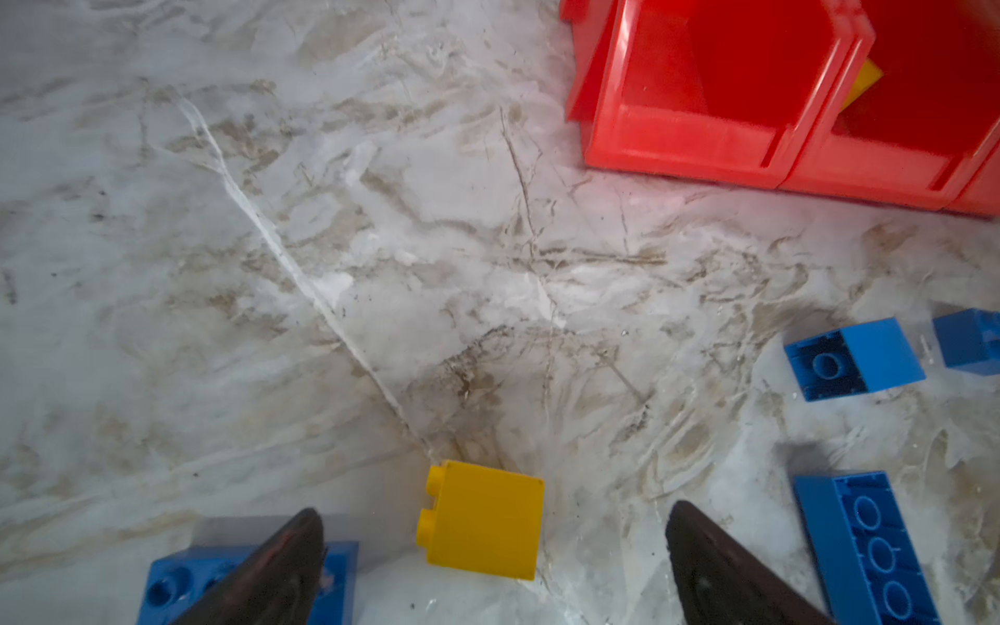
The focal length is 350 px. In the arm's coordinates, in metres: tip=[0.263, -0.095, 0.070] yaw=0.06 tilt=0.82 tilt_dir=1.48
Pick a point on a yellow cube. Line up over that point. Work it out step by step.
Yellow cube: pixel (480, 530)
Where the gripper would land: (474, 516)
Offset right in the image ≈ 0.003 m
Offset up in the image ≈ -0.005 m
Image right, in the arm's axes = (cos(yaw), sin(yaw)) = (cos(0.06), sin(0.06)) = (0.998, 0.060)
Image up, in the arm's axes = (-sin(yaw), cos(yaw)) = (-0.060, 0.998)
Move = offset right × image right + offset up × image up = 0.003 × (0.998, 0.060) + (-0.005) × (-0.060, 0.998) = (0.003, -0.005) m
Target = tip + move = (0.263, -0.095) + (0.003, -0.005) = (0.266, -0.100) m
Distance to move = √(0.003² + (-0.005)²) = 0.006 m
Lined up before moving (within 0.02 m)? 0.006 < 0.02, so yes
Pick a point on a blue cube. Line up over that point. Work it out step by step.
Blue cube: pixel (189, 571)
Where the gripper would land: (474, 516)
Offset right in the image ≈ -0.095 m
Offset up in the image ≈ -0.015 m
Image right, in the arm's axes = (cos(yaw), sin(yaw)) = (cos(0.06), sin(0.06)) = (0.998, 0.060)
Image up, in the arm's axes = (-sin(yaw), cos(yaw)) = (-0.060, 0.998)
Move = offset right × image right + offset up × image up = -0.095 × (0.998, 0.060) + (-0.015) × (-0.060, 0.998) = (-0.094, -0.021) m
Target = tip + move = (0.263, -0.095) + (-0.094, -0.021) = (0.169, -0.116) m
Distance to move = √((-0.094)² + (-0.021)²) = 0.096 m
Lined up before moving (within 0.02 m)? 0.096 ≥ 0.02, so no
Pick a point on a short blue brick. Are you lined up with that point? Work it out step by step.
Short blue brick: pixel (859, 359)
Where the gripper would land: (474, 516)
Offset right in the image ≈ 0.191 m
Offset up in the image ≈ 0.061 m
Image right, in the arm's axes = (cos(yaw), sin(yaw)) = (cos(0.06), sin(0.06)) = (0.998, 0.060)
Image up, in the arm's axes = (-sin(yaw), cos(yaw)) = (-0.060, 0.998)
Move = offset right × image right + offset up × image up = 0.191 × (0.998, 0.060) + 0.061 × (-0.060, 0.998) = (0.187, 0.072) m
Target = tip + move = (0.263, -0.095) + (0.187, 0.072) = (0.450, -0.023) m
Distance to move = √(0.187² + 0.072²) = 0.200 m
Lined up (within 0.02 m)? 0.200 ≥ 0.02, so no
